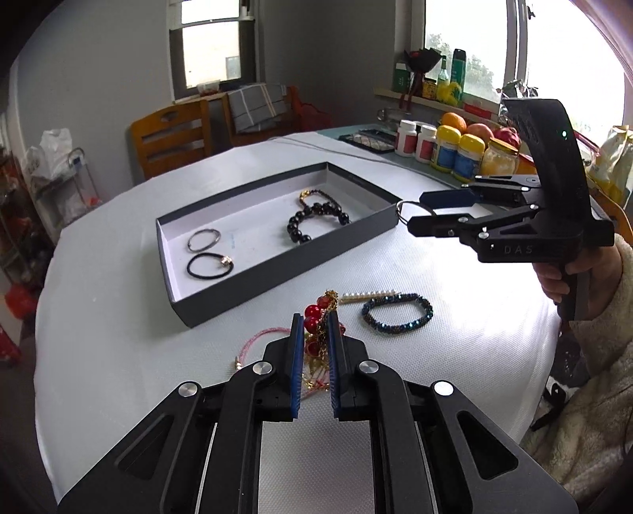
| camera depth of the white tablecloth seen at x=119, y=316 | 8.2 inches |
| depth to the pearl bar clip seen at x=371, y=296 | 9.3 inches |
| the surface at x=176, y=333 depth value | 8.0 inches |
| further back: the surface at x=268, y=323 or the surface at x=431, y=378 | the surface at x=268, y=323 |
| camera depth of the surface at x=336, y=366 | 3.0 inches |
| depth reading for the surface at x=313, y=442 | 5.5 inches |
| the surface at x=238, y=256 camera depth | 10.9 inches |
